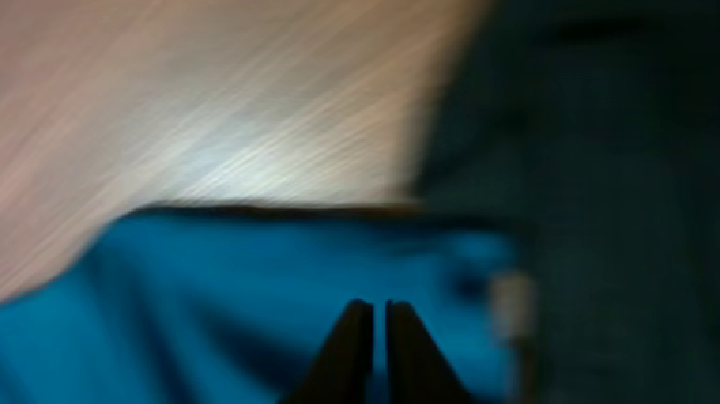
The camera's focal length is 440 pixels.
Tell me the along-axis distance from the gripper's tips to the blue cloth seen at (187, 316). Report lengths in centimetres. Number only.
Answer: 11.0
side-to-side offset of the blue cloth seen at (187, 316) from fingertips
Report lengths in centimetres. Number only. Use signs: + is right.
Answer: -10.5
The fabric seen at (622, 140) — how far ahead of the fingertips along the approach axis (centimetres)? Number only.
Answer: 6.5
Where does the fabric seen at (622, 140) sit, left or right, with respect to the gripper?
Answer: right
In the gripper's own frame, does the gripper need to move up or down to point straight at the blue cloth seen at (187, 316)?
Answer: down
